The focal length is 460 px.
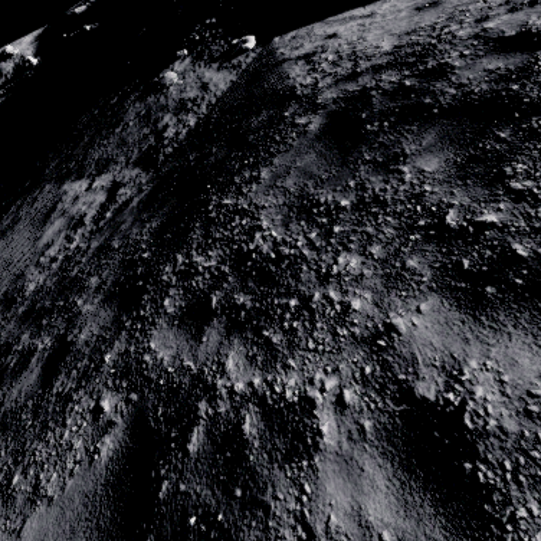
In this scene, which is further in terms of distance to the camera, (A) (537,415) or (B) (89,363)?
(B) (89,363)

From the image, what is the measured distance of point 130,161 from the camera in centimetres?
1078

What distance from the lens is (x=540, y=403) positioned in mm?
2263

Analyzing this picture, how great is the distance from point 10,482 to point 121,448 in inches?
44.4

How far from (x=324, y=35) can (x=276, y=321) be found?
8.50 metres

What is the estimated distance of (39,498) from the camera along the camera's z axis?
362cm

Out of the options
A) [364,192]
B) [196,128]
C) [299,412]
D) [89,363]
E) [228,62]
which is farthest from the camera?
[228,62]

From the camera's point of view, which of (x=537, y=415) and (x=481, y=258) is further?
(x=481, y=258)

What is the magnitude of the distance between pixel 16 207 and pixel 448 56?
41.9 feet

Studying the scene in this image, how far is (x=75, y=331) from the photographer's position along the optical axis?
5.37 metres

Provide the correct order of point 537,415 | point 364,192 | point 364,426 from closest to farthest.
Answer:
point 537,415, point 364,426, point 364,192

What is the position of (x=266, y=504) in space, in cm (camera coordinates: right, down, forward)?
(-3, 119, 267)

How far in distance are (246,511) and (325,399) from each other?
72cm

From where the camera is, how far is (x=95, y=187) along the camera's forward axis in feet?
34.7

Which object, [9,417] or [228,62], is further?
[228,62]

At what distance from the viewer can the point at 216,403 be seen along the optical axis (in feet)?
11.0

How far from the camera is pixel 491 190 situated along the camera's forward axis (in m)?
3.29

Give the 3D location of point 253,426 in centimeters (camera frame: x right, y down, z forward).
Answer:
(-11, 93, 304)

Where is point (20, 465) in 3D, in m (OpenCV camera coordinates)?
(-2.05, 1.54, 4.01)

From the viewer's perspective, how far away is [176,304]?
4464 millimetres

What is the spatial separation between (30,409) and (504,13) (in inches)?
263

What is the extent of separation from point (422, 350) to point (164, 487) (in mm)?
1794

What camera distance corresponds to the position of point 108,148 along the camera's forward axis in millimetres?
12186
